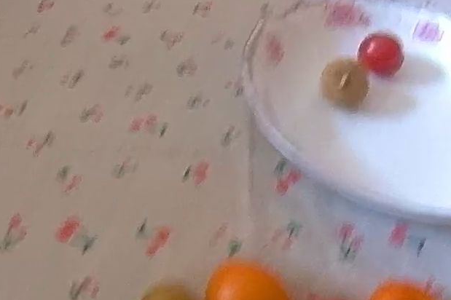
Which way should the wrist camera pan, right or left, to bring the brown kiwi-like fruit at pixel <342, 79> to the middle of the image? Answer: Right
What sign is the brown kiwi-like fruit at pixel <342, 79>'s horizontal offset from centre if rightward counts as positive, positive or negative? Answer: Positive
